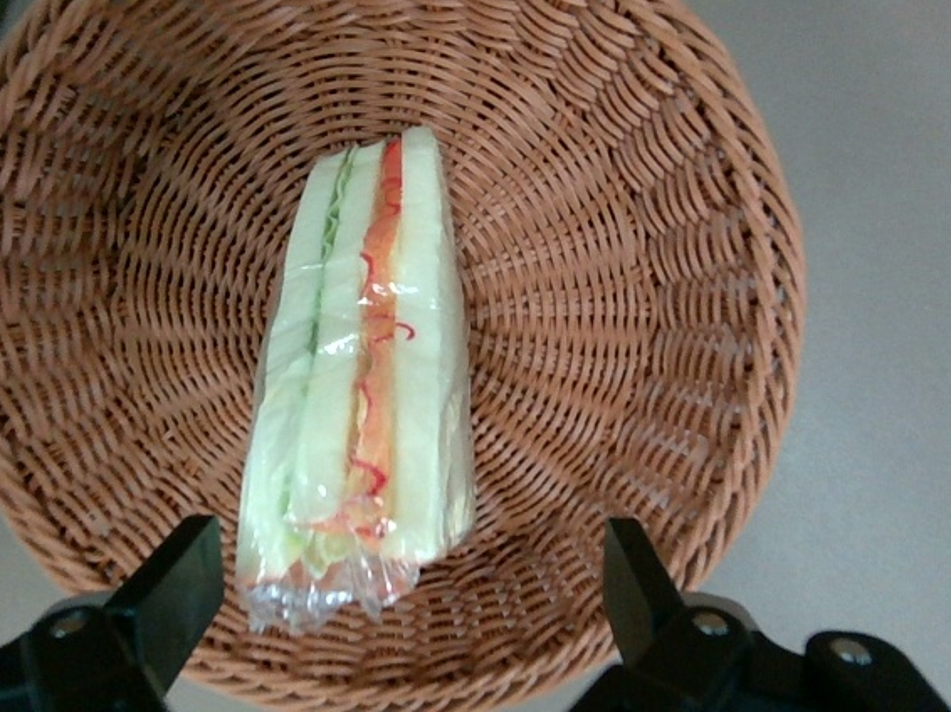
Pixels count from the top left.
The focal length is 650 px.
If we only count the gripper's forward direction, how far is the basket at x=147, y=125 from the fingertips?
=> 101mm
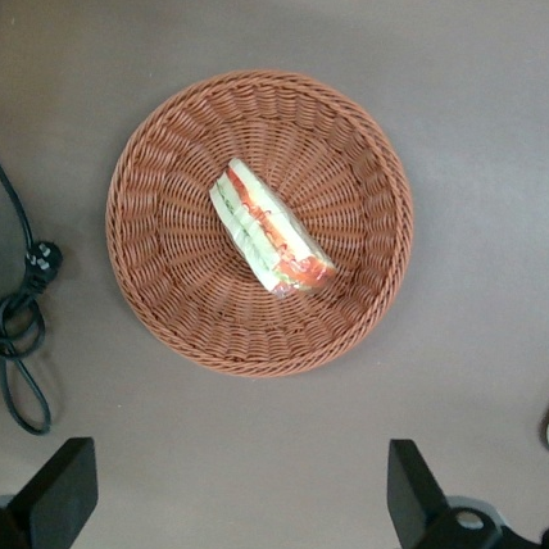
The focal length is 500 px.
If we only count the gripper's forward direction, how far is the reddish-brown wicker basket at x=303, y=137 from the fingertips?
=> 361mm
